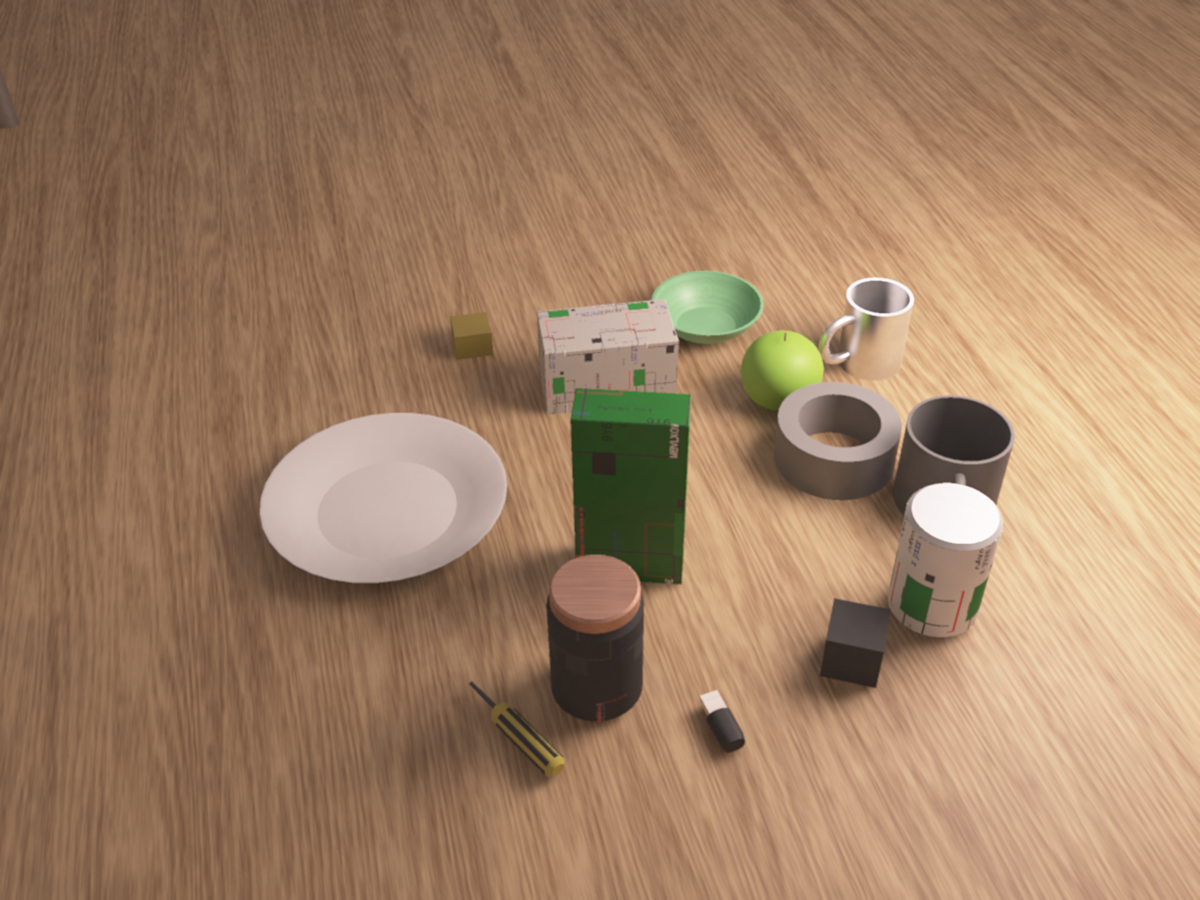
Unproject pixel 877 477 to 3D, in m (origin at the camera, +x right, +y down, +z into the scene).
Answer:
(0.252, 0.025, 1.134)

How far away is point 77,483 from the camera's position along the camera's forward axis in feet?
3.840

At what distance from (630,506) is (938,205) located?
729 mm

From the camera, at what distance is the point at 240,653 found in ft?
3.335

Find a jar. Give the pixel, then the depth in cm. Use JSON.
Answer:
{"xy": [595, 637], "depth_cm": 89.3}

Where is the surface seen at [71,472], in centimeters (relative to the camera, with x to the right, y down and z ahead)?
(-50.0, 2.1, 118.2)

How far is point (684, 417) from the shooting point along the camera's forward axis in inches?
37.57

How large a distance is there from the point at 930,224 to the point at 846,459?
502 mm

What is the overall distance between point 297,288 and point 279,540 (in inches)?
16.58

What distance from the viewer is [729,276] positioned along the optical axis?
135.6cm

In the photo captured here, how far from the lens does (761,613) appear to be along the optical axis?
1041 mm

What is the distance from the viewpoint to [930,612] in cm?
99.8

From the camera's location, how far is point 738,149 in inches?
64.28

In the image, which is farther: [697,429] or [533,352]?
[533,352]

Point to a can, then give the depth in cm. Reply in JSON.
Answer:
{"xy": [944, 559], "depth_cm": 95.6}

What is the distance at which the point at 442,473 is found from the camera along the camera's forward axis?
3.831 feet

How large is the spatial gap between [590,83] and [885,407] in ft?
2.732

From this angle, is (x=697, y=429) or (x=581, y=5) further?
(x=581, y=5)

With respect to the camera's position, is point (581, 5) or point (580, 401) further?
point (581, 5)
